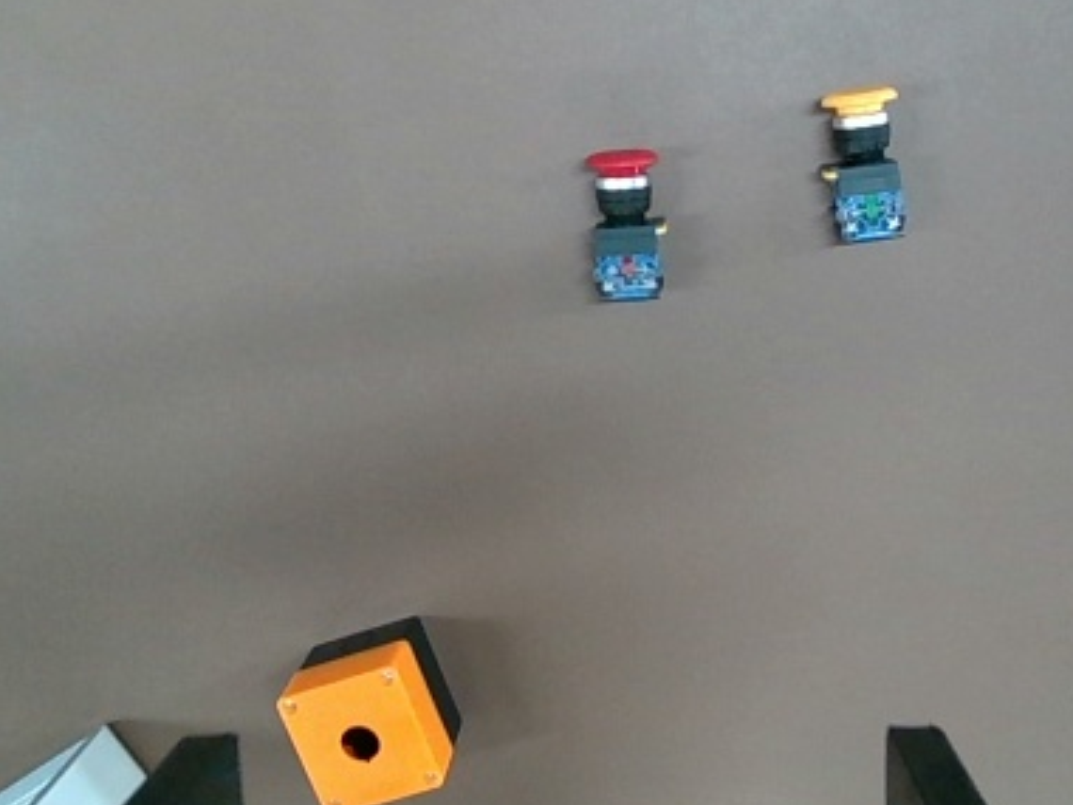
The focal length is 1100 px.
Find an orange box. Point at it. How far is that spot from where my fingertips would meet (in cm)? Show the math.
Where the fingertips would meet: pixel (564, 749), depth ~ 16.4 cm
Orange box: pixel (368, 716), depth ~ 59.7 cm
Ahead = object depth - fingertip depth = 59.7 - 16.4 = 43.3 cm
Right of the fingertips ~ -13.6 cm
Down from the fingertips ~ 14.0 cm
Total distance = sqrt(ahead**2 + right**2 + down**2) = sqrt(43.3**2 + (-13.6)**2 + 14.0**2) = 47.5 cm
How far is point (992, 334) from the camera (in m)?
0.606
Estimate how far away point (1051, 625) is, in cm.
64.2
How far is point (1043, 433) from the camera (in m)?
0.617
